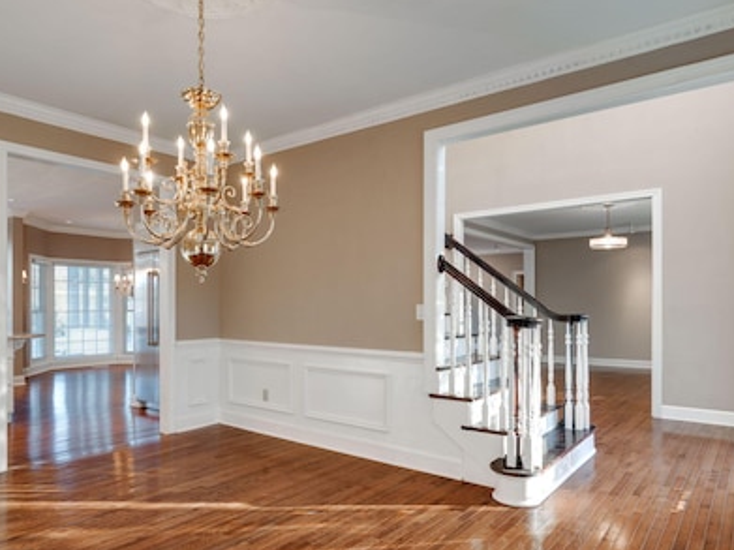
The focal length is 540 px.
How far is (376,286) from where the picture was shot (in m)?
4.56

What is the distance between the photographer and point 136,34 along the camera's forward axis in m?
3.09

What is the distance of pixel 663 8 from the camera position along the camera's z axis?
10.5 feet

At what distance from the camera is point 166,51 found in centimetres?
331

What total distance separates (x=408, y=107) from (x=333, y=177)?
2.97 feet

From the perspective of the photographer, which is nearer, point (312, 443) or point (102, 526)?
point (102, 526)

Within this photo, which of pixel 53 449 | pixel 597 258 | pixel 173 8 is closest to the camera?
pixel 173 8

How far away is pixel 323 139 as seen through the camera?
4903 millimetres

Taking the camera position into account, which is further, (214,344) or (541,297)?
(541,297)

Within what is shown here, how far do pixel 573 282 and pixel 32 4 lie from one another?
11.0 metres

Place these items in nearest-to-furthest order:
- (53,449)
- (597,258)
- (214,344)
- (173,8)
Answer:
(173,8)
(53,449)
(214,344)
(597,258)

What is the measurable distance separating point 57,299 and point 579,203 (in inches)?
372

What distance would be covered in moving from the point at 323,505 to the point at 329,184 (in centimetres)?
275

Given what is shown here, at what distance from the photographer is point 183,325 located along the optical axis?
5.20m

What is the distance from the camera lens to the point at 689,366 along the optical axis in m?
6.29

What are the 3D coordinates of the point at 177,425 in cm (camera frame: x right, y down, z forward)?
(-188, 149, 506)

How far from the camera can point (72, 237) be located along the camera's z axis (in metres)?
10.3

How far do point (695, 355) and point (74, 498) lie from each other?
6.27m

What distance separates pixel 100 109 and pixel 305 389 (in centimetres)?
297

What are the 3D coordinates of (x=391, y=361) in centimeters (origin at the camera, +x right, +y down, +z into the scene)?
(18, 72, 444)

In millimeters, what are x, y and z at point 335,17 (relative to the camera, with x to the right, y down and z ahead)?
(-196, -1428, 3064)

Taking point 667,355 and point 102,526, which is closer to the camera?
point 102,526

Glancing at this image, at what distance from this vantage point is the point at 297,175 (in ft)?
16.7
